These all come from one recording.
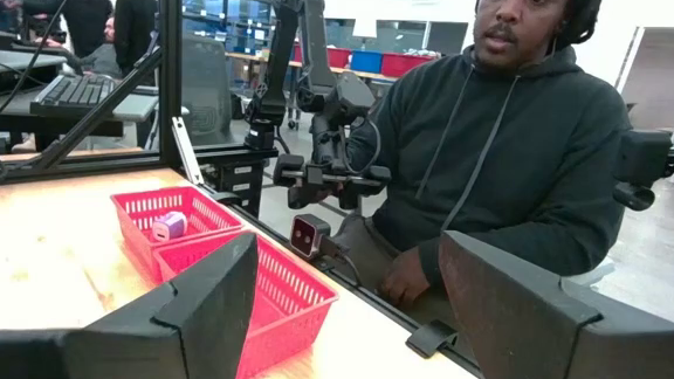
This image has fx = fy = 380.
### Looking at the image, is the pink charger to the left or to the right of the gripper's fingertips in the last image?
left

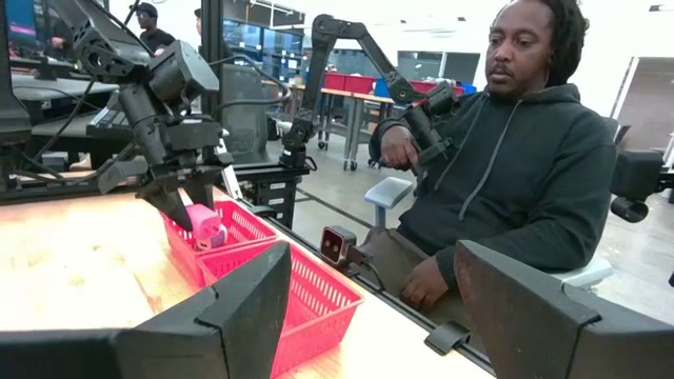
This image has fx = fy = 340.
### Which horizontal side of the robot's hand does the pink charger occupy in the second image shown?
left

